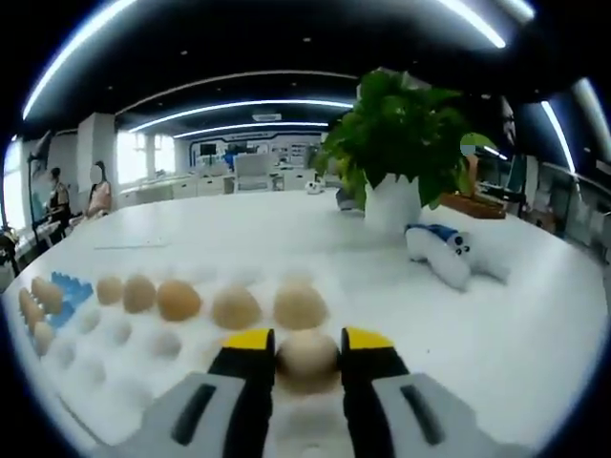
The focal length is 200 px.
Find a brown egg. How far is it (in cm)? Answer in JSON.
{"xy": [300, 307], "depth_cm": 13.2}
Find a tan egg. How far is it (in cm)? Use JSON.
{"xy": [236, 310], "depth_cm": 12.7}
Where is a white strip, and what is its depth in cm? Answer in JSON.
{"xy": [251, 102], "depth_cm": 373.6}
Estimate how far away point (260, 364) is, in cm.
6.6
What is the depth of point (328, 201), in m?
0.67
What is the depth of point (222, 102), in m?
3.58
